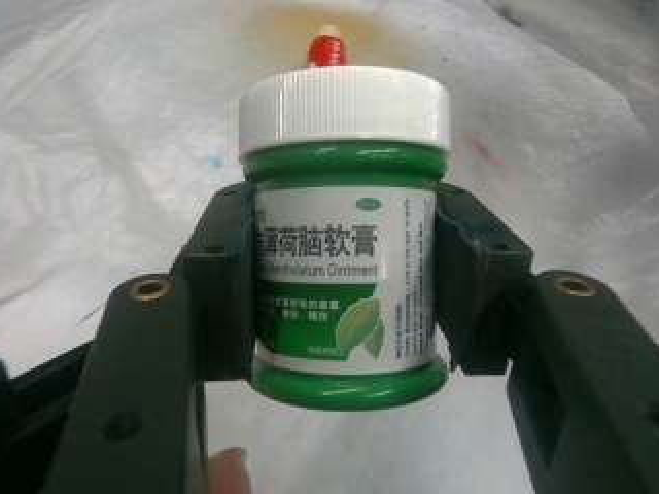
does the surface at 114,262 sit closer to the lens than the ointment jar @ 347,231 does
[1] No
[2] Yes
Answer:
1
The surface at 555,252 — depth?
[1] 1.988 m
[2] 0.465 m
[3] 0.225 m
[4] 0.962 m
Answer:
3
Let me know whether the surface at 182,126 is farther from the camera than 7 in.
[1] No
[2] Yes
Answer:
2
